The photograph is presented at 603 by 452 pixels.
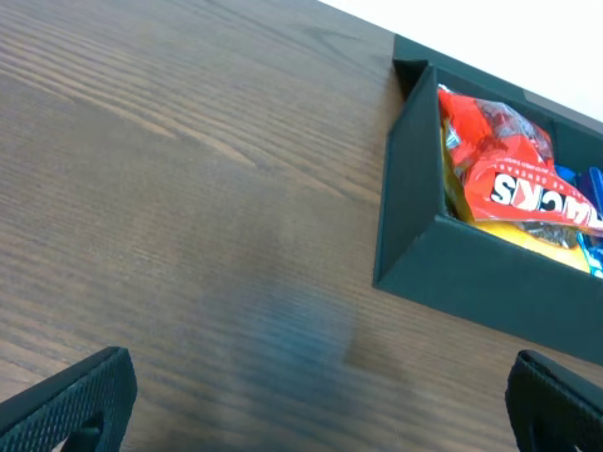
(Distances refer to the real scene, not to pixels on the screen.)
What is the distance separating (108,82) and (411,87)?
316mm

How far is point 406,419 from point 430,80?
9.72 inches

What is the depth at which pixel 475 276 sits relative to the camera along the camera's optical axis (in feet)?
0.785

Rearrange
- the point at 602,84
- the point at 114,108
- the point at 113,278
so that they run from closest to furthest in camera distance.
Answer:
the point at 113,278
the point at 114,108
the point at 602,84

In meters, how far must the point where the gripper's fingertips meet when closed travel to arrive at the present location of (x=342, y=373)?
0.141

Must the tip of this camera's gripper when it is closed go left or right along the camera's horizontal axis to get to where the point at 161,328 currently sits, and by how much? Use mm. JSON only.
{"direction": "left", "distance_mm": 75}

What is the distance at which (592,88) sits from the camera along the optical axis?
577mm

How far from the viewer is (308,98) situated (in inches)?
15.16

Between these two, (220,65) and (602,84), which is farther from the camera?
(602,84)

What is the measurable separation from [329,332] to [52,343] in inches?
5.54

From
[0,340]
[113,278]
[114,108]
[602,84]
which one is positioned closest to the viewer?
[0,340]

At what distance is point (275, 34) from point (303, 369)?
1.186ft

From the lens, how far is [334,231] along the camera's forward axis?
29.0 cm

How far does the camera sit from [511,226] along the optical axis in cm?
26.2

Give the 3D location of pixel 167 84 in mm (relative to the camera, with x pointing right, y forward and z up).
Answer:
(-108, 335, 114)

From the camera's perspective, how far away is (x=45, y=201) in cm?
23.8

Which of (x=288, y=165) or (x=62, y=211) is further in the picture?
(x=288, y=165)

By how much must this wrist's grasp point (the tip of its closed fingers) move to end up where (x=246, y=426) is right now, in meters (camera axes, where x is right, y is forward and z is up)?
(-0.029, 0.100, -0.062)

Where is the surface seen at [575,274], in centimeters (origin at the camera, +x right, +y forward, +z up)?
(15.2, 21.8, -2.7)

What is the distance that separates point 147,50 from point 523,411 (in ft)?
1.233

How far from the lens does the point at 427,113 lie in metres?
0.293

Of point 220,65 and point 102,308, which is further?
point 220,65

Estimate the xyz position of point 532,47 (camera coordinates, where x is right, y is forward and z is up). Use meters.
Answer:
(0.322, 0.552, 0.250)

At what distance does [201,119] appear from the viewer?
32.0 centimetres

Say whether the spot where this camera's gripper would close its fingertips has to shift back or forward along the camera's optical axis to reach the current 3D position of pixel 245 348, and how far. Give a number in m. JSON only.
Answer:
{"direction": "forward", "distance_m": 0.124}

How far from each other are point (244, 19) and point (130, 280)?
0.335 metres

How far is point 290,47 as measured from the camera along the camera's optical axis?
436 mm
